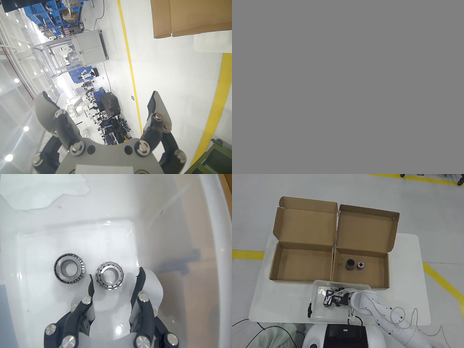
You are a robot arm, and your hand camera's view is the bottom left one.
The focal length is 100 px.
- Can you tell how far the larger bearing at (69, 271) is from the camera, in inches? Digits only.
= 5.0
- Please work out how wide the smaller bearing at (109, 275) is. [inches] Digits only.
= 1.4
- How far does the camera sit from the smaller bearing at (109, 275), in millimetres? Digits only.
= 132
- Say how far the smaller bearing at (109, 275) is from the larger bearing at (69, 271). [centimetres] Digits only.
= 5.3
